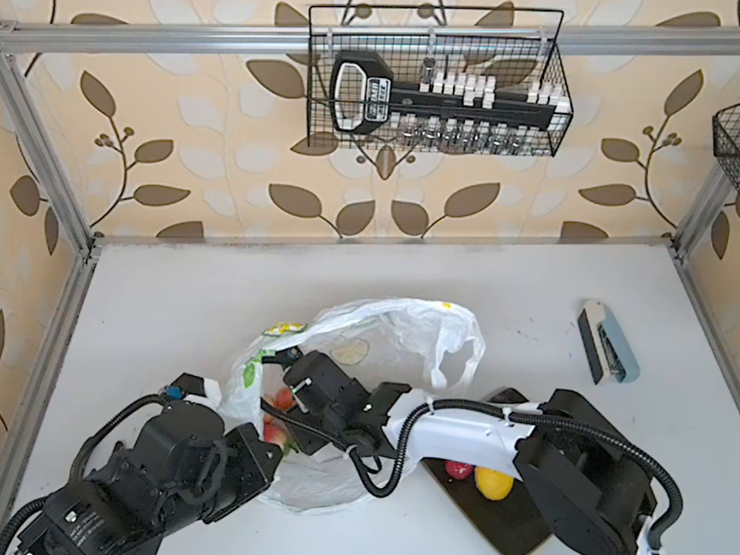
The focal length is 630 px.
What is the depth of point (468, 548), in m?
0.862
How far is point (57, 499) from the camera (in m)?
0.507
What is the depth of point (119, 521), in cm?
49.7
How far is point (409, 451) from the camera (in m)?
0.669
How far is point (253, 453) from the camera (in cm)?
61.9
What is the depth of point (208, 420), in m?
0.544
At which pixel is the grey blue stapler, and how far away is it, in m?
(602, 340), 1.043 m
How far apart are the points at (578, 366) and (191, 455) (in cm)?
74.1
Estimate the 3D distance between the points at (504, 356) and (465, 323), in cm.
32.7
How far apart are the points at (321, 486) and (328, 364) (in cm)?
21.9
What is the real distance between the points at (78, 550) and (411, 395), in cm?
36.5
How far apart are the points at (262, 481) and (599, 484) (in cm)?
30.9
